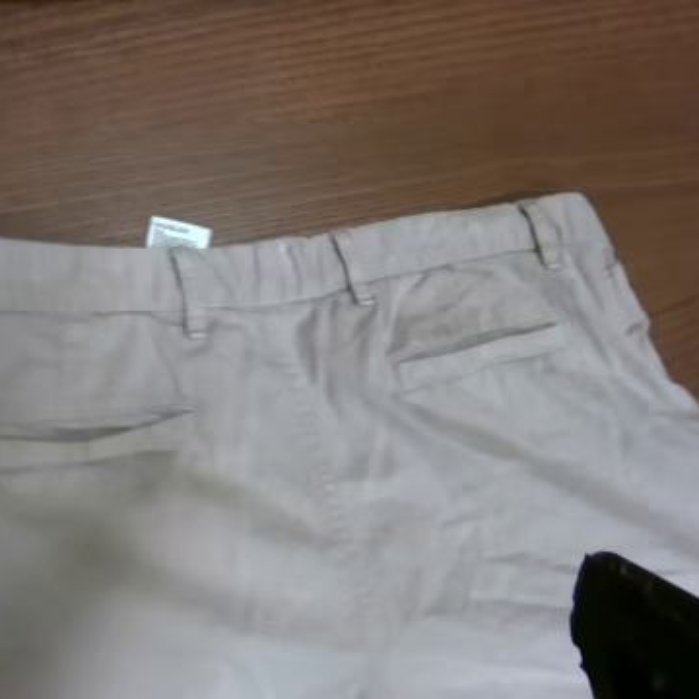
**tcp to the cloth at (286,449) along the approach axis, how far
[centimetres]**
24.1

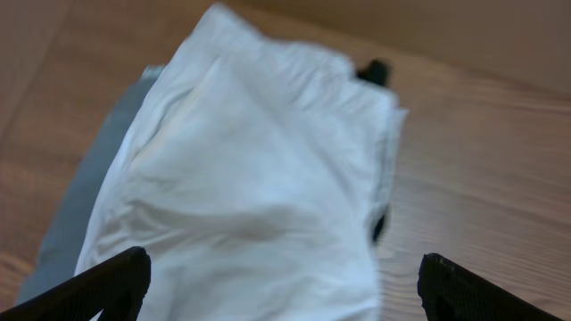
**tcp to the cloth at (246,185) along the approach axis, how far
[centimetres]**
16.2

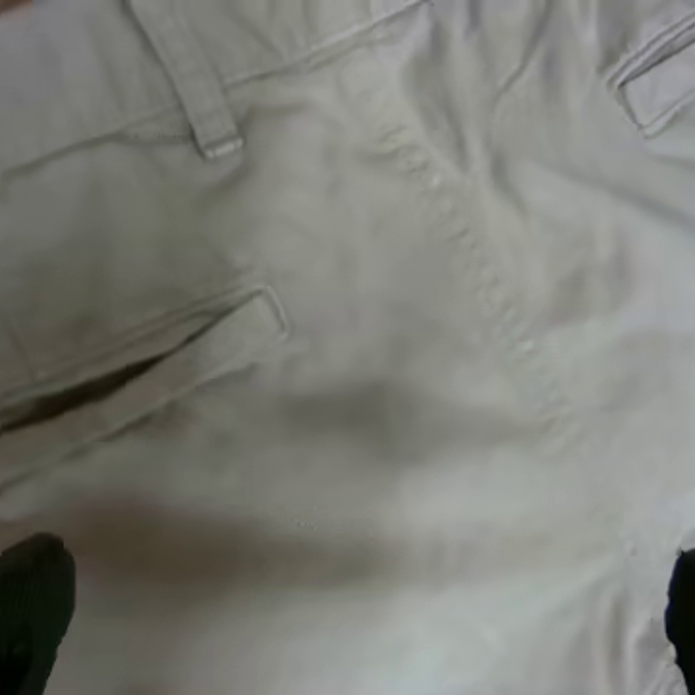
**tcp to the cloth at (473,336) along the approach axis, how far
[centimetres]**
13.4

